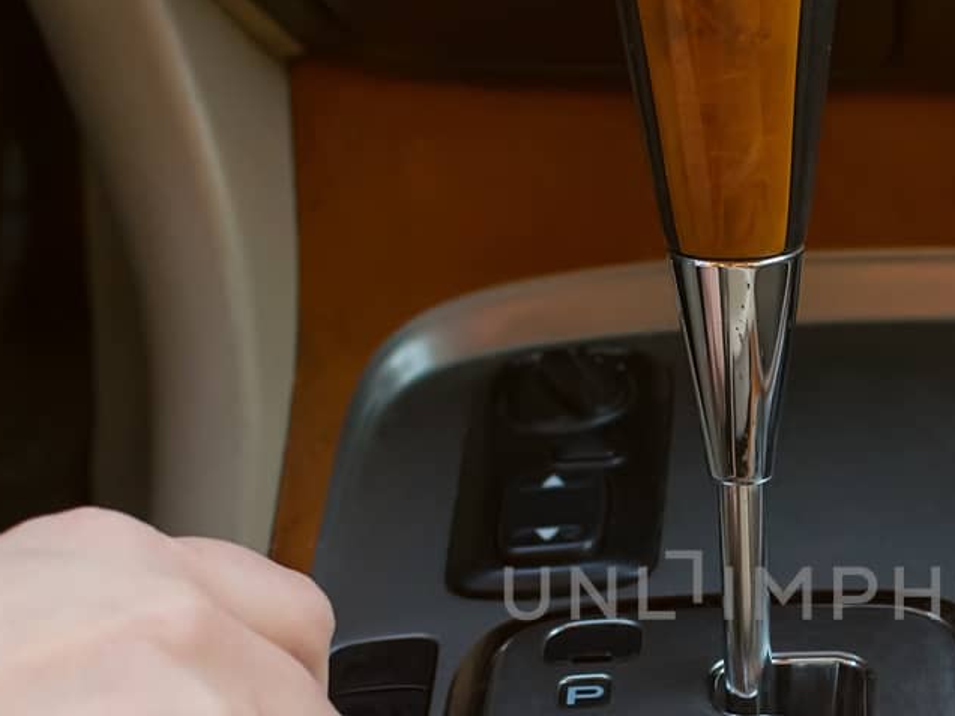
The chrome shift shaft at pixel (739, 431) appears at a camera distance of 50.4 cm.
